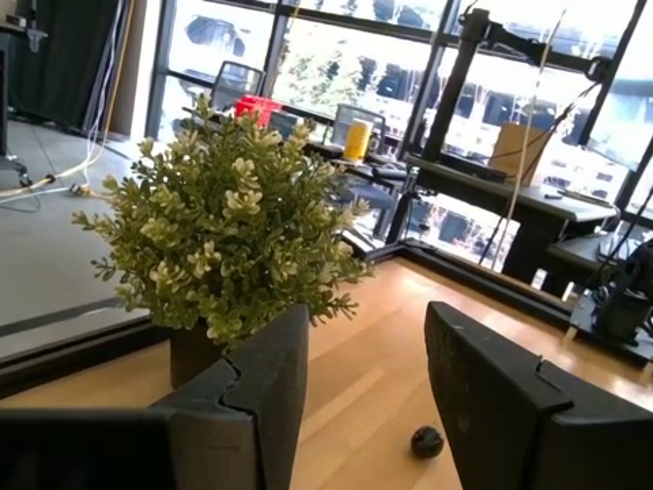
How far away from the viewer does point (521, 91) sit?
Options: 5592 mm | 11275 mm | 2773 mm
2773 mm
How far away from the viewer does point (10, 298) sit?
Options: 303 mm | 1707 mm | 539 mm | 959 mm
1707 mm
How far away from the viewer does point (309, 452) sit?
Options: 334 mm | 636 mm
334 mm
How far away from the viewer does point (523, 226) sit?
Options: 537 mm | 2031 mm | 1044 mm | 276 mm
1044 mm
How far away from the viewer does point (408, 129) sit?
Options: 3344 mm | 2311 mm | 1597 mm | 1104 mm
3344 mm
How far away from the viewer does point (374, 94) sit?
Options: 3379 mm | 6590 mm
3379 mm
